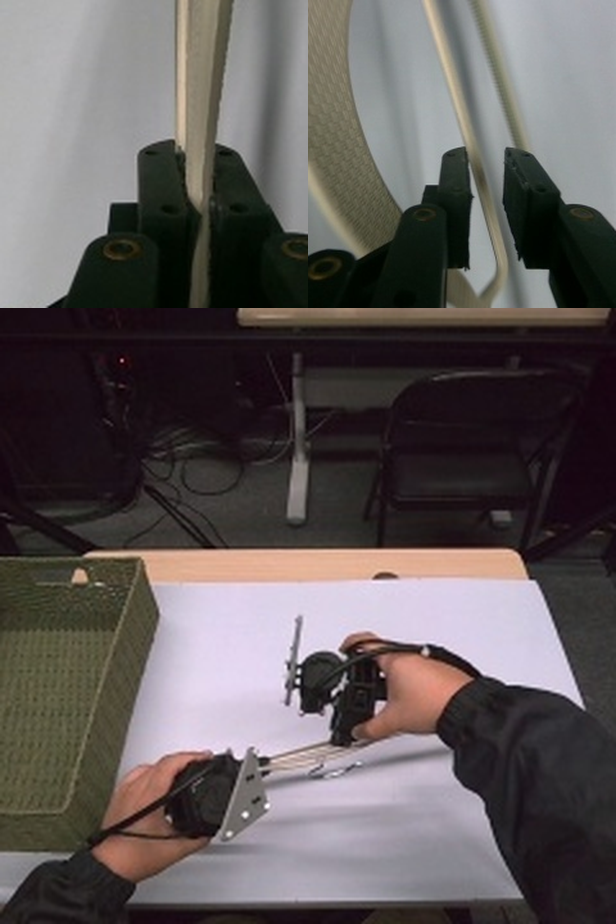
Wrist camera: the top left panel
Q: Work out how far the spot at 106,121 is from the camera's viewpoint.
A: ~24.8 centimetres
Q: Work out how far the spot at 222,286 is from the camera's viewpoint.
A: ~8.4 centimetres
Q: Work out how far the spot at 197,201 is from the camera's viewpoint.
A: ~9.2 centimetres
